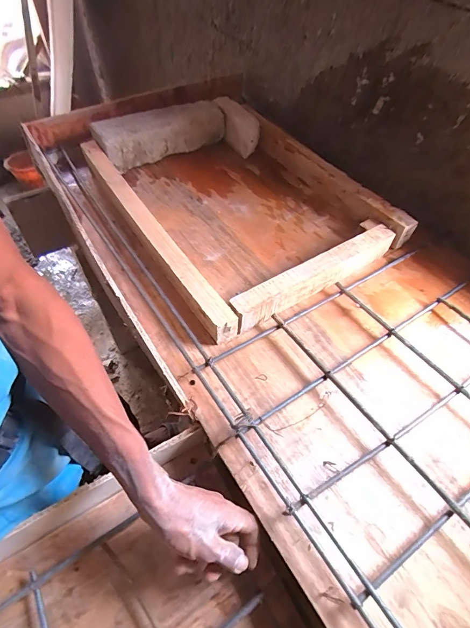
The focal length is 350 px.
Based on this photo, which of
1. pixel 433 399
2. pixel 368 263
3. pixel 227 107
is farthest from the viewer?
pixel 227 107

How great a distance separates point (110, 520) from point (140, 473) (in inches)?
7.04

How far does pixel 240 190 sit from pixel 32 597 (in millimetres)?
750

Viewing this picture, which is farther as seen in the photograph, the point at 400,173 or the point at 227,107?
the point at 227,107

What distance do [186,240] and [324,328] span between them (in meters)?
0.31

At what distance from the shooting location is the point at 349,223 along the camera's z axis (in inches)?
28.09

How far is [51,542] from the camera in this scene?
43.9 centimetres

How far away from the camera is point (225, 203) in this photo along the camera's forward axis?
746 mm

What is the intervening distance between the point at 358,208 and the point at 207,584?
66.5cm

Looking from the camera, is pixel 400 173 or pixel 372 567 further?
pixel 400 173

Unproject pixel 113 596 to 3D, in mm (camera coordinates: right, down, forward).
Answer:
(-144, 335, 413)

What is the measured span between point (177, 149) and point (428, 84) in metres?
0.54

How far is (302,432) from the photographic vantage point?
0.45m

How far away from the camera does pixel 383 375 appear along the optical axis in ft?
1.67

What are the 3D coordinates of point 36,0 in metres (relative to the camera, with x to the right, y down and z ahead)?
(-1.148, -1.807, 2.006)

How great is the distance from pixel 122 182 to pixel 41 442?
48.7 cm

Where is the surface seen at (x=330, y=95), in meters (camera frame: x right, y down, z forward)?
(0.223, -0.511, 0.812)

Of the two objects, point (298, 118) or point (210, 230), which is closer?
point (210, 230)

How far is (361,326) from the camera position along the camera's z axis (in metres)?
0.56

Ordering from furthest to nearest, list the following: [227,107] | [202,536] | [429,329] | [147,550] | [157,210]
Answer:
1. [227,107]
2. [157,210]
3. [429,329]
4. [147,550]
5. [202,536]

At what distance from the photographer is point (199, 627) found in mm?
396

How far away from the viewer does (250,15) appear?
0.95 meters

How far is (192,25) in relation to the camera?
1.21 metres
